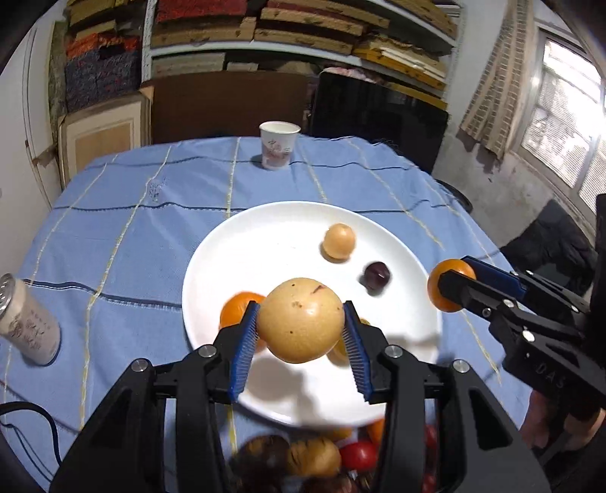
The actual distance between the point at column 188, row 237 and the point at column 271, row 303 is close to 8.5 in.
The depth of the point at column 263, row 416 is 5.9 in.
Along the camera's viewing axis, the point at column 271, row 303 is 4.0 in out.
